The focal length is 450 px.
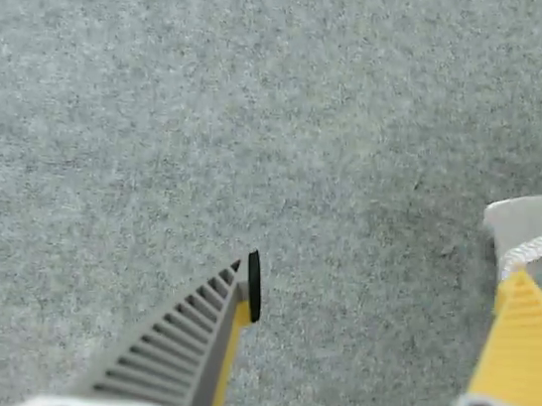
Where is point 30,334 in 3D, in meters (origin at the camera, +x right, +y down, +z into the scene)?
(-0.143, 0.078, 0.275)

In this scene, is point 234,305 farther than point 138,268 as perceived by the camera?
No

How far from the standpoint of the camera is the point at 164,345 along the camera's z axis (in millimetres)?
94

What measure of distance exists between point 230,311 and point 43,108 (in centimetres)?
24.8

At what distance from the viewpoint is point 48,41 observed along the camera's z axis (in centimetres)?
30.7

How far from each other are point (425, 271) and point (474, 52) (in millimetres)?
184

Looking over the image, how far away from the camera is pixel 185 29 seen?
32.3 cm

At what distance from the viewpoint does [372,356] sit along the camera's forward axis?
305mm

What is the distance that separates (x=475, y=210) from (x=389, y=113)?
9.9 centimetres

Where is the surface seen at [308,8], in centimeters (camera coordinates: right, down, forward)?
(2.8, -14.8, 34.2)

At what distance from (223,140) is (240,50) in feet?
0.23

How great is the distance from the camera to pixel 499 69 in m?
0.36

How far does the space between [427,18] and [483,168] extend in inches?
5.06

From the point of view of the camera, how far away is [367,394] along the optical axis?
0.30 metres

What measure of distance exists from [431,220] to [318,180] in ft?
0.30

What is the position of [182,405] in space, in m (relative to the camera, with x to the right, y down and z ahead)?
(-0.016, 0.036, 0.080)

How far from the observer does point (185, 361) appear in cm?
9.1

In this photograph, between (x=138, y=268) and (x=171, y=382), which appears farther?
(x=138, y=268)

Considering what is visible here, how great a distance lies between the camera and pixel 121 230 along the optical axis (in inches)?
11.52

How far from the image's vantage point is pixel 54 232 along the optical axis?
11.28 inches

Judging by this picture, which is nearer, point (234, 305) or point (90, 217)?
point (234, 305)
